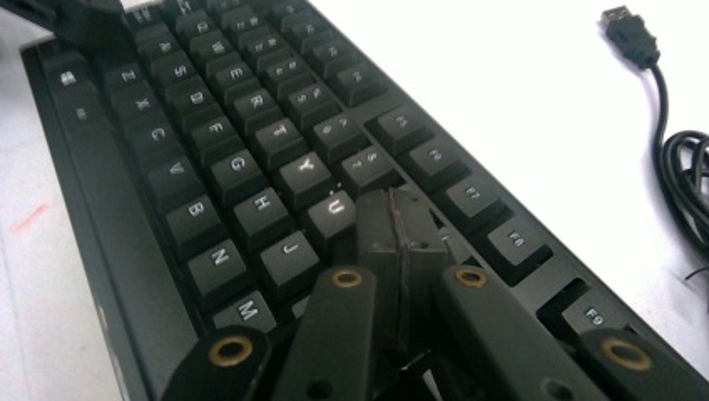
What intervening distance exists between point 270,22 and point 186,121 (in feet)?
0.229

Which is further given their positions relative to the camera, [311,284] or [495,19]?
[495,19]

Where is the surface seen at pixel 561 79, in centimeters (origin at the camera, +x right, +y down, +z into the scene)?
(10.4, -6.1, 18.2)

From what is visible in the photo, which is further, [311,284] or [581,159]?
[581,159]

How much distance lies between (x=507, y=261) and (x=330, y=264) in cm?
5.2

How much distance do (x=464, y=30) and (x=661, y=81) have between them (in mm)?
99

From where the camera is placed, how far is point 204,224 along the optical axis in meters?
0.113

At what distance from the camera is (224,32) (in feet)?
0.543

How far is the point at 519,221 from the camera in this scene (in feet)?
0.371

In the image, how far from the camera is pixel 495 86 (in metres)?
0.177

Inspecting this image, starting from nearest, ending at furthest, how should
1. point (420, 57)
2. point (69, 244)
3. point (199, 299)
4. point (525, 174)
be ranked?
point (199, 299) → point (69, 244) → point (525, 174) → point (420, 57)

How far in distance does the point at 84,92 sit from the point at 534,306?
0.586 ft

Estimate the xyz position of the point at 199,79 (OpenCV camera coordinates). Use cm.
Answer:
(-6.2, -4.9, 14.6)

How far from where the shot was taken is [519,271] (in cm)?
10.6

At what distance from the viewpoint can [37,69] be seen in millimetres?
155

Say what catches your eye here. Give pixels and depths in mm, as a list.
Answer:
- plug (622, 29): 195 mm
- keyboard (209, 166): 126 mm

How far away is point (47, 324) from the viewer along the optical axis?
0.115 metres

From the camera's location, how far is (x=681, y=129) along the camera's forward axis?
6.58 inches
